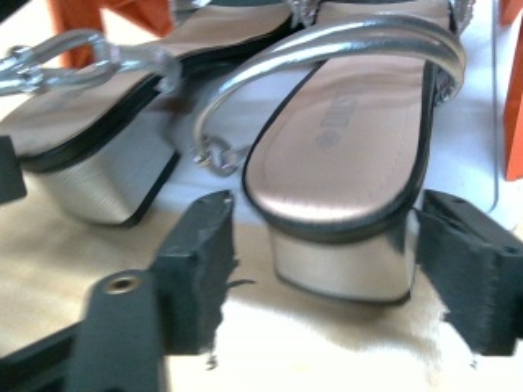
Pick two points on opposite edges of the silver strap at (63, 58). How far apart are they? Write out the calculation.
Physical size ≈ 2.0 cm
Opposite edges: (62, 34), (65, 89)
Apparent size = √((65 − 62)² + (89 − 34)²) = 55 px
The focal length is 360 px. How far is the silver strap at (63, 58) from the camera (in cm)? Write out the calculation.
Distance from the camera = focal length × physical size / apparent size = 360 × 2.0 / 55 = 13.1 cm
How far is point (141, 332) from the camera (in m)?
0.054
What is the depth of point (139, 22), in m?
0.250
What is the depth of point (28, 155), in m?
0.136
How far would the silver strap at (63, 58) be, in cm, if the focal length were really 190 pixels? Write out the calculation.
Distance from the camera = focal length × physical size / apparent size = 190 × 2.0 / 55 = 6.9 cm
